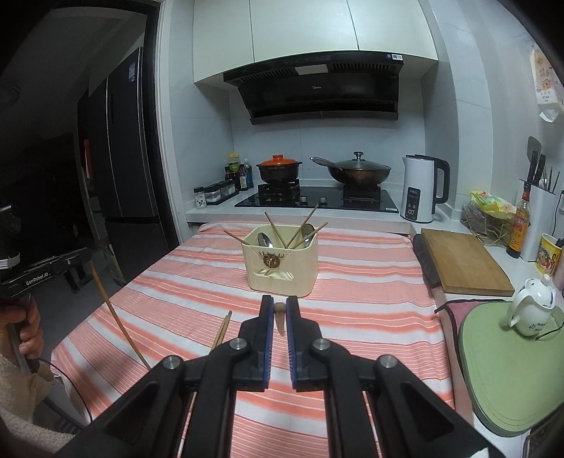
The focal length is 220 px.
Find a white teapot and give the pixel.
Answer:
[532,306]

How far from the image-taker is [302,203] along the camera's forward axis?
96.9 cm

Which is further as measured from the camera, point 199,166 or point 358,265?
point 199,166

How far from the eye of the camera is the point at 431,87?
677 mm

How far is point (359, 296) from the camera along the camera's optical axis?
465 mm

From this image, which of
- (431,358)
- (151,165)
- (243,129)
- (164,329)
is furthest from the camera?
(243,129)

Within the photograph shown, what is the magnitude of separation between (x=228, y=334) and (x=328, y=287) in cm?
25.8

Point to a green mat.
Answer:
(510, 366)

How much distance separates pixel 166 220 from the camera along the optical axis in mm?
1023

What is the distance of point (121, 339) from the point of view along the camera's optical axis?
0.369 meters

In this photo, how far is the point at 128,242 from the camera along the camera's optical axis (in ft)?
4.258

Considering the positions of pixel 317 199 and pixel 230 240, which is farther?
pixel 317 199

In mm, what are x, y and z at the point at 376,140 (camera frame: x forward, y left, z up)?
(1093, -588, 617)

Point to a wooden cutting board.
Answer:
(465,262)

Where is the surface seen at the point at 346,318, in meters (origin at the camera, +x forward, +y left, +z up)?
(0.412, -0.139, -0.153)

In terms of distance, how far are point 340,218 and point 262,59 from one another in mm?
850

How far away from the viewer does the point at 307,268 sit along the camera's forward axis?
18.42 inches

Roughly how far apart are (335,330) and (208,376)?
373 millimetres

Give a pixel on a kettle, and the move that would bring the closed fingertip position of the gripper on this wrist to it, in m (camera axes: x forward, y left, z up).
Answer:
(423, 188), offset (0.497, -0.512, 0.233)

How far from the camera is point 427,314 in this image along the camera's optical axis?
364mm

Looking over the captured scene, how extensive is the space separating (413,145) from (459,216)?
0.588 m
